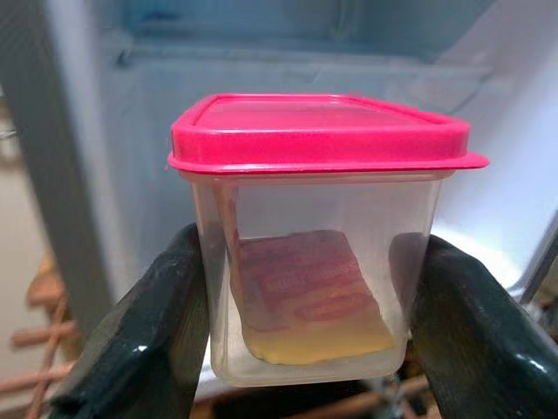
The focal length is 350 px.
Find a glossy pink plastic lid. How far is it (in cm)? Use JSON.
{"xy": [317, 131], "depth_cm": 6.5}
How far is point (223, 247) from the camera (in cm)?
7.8
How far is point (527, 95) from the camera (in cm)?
29.7
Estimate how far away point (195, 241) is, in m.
0.09
